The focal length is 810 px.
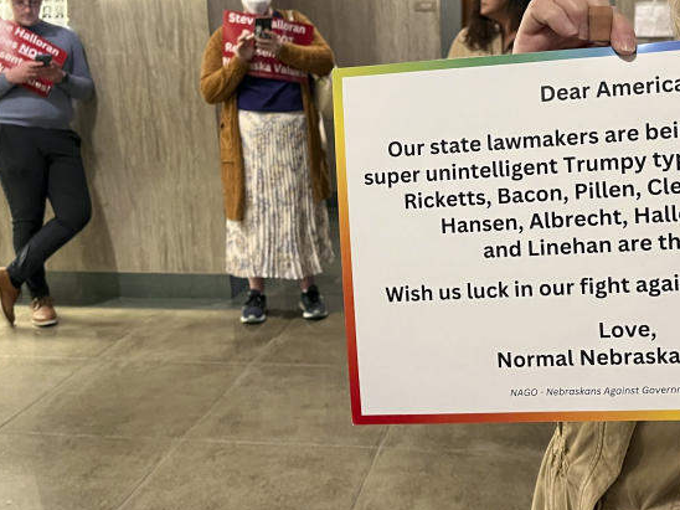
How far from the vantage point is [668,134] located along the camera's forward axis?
2.16ft

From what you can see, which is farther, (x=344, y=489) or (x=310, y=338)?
(x=310, y=338)

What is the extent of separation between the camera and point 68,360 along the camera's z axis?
3504 mm

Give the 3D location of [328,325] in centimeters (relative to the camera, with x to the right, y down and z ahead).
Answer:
(-5, 32, 369)

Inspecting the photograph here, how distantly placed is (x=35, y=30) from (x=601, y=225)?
3625 mm

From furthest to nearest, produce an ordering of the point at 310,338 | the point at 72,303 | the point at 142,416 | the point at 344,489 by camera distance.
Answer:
the point at 72,303
the point at 310,338
the point at 142,416
the point at 344,489

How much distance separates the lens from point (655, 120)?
66 cm

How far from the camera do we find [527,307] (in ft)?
2.33

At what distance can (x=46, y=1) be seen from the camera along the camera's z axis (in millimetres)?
4089

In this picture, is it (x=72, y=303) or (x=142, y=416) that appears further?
(x=72, y=303)

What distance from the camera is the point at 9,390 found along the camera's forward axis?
323 cm

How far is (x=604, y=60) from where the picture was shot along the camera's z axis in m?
0.66

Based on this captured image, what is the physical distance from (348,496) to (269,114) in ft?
5.92

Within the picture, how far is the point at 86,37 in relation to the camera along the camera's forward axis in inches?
160

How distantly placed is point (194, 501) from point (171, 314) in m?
1.76

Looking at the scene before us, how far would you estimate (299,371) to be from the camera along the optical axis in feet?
10.5

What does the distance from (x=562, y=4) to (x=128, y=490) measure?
2.10 m

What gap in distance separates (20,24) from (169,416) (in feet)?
6.50

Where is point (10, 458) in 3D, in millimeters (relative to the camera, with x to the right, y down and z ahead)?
(-1012, 628, 2695)

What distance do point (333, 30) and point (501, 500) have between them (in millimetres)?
4242

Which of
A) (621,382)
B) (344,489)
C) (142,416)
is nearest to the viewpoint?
(621,382)

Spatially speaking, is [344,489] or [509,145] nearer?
[509,145]

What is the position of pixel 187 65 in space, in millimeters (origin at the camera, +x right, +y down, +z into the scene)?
(-717, -908, 3939)
